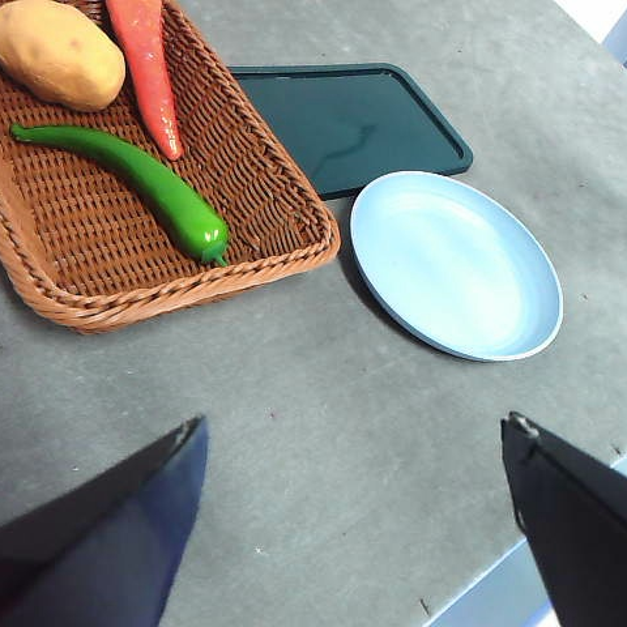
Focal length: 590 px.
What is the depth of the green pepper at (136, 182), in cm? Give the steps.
Actual span ~ 14.2 cm
Endpoints: (51, 126), (228, 244)
Span in pixels = sqrt((228 - 51)**2 + (244 - 126)**2) = 213 px
Depth = focal length * actual span / span in pixels = 590 * 14.2 / 213 = 39.3 cm
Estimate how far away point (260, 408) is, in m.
0.369
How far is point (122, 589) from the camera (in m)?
0.093
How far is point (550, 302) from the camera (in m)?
0.518
